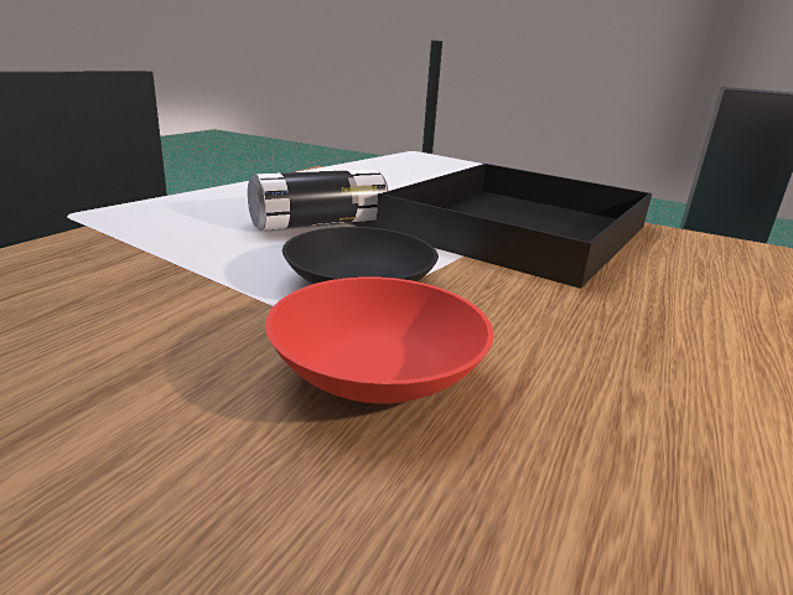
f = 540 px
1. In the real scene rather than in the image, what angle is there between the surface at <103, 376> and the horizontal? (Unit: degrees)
0°.
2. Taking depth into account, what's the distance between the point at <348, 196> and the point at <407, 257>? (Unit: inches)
4.8 inches.
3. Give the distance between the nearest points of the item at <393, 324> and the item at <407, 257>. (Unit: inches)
0.3 inches.
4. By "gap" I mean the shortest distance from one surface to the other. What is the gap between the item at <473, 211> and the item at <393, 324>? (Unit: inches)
5.7 inches.
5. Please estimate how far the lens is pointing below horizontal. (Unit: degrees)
25°.
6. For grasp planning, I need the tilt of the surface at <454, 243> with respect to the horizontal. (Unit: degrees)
90°.
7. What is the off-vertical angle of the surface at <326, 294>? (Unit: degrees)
29°.
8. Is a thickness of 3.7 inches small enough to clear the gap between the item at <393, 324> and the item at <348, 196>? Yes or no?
Yes.
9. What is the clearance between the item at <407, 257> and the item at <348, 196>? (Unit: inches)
2.6 inches.
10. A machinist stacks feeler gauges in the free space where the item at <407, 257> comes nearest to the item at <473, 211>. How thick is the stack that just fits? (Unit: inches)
2.1 inches.
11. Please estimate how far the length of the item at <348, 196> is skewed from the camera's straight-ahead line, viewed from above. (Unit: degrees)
60°.
